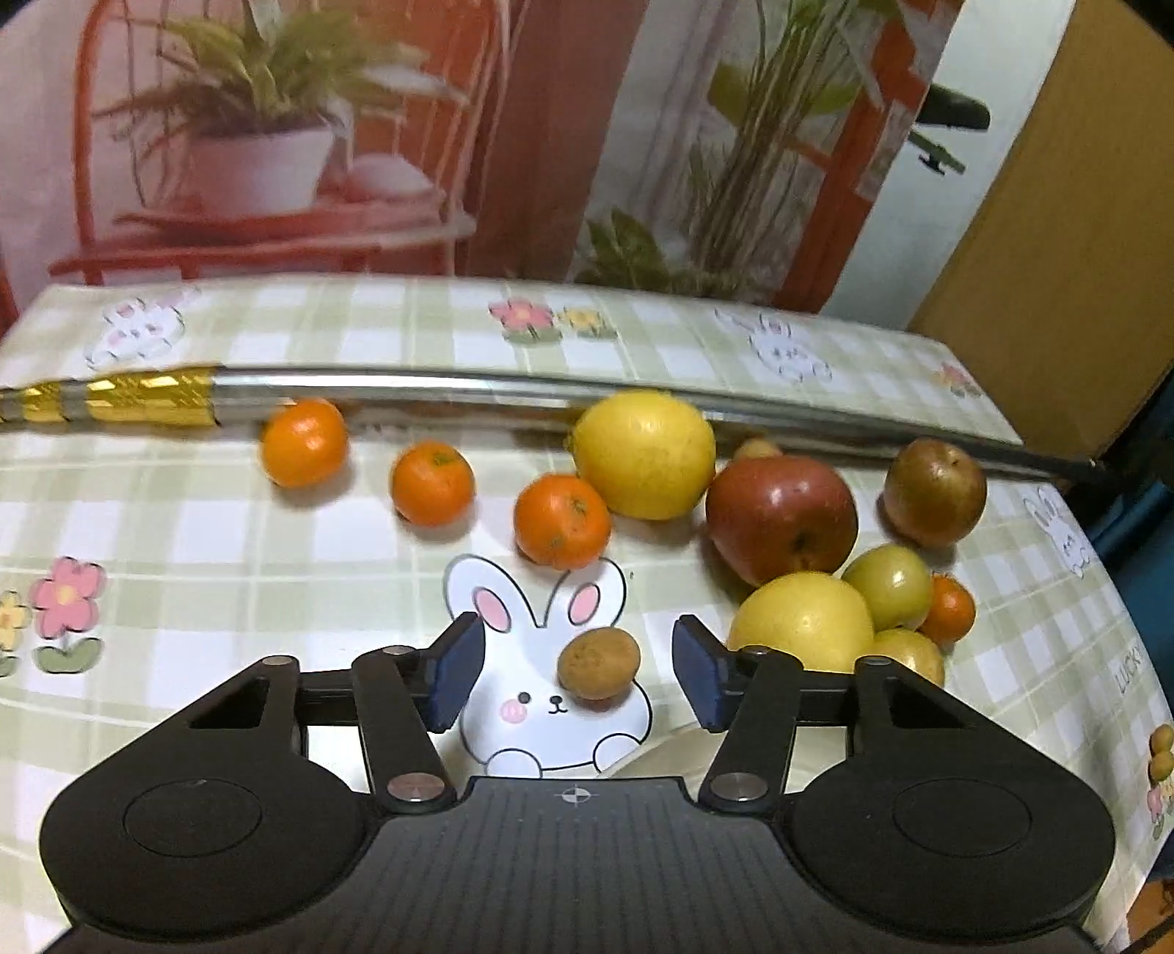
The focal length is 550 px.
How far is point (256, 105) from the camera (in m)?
0.314
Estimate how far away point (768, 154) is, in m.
0.488
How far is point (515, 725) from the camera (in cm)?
17.7
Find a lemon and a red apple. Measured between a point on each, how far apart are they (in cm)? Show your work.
Lemon: pixel (646, 448), depth ≈ 21.5 cm
Red apple: pixel (780, 514), depth ≈ 20.2 cm
Offset in the image plane ≈ 5.7 cm
Depth offset = 21.5 - 20.2 = 1.3 cm
Distance = √(offset in the image plane² + depth offset²) = √(5.7² + 1.3²) = 5.8 cm
